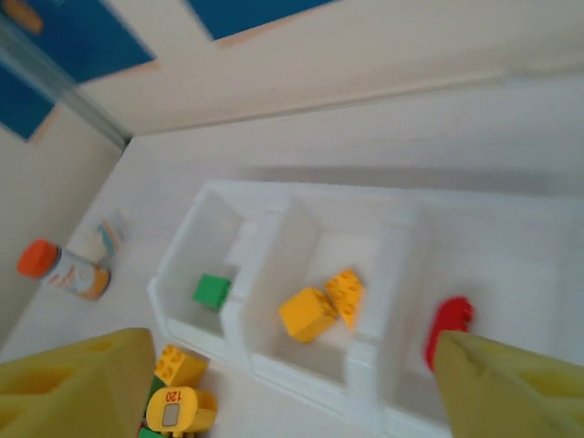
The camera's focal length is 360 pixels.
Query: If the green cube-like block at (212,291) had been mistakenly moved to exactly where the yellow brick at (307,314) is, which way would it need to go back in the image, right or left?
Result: Left.
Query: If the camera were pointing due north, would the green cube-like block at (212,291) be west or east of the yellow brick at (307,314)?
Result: West.
